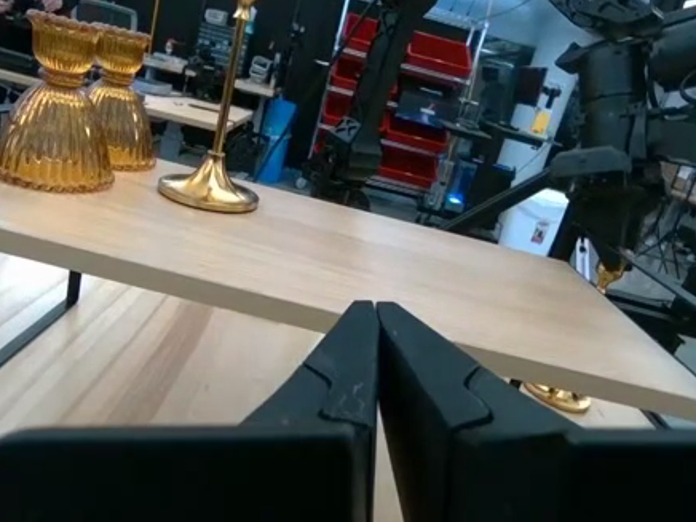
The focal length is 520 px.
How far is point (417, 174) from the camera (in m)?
4.421
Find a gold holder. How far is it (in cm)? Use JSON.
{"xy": [125, 125], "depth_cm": 35.7}
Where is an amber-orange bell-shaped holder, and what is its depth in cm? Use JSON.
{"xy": [50, 152], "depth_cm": 28.6}
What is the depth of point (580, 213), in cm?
47.0
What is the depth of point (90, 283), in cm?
49.6
